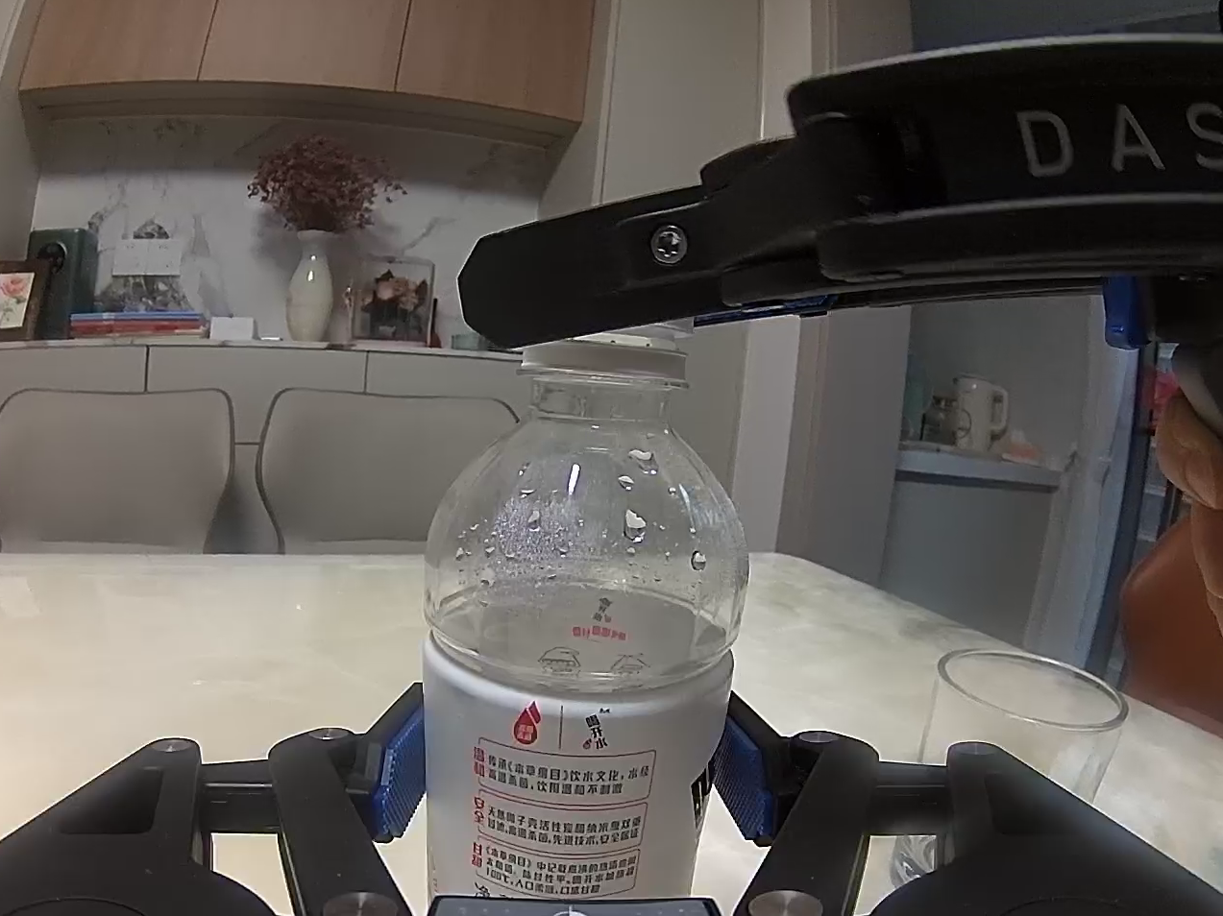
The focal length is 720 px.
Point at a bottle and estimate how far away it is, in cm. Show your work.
Pixel: (584, 554)
Edge pixels: (426, 615), (738, 622)
Apparent span = sqrt((738 - 426)^2 + (622 - 615)^2) = 312 px
Real span: about 4.7 cm
Distance = focal length * real span / apparent span = 720 * 4.7 / 312 = 10.8 cm
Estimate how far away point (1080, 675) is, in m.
0.209
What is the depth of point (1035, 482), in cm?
179.8
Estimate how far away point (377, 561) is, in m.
0.604
